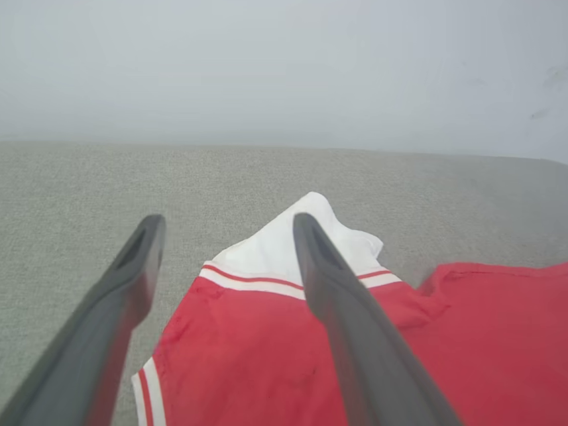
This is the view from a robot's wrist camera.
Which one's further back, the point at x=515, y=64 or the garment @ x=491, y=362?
The more distant is the point at x=515, y=64.
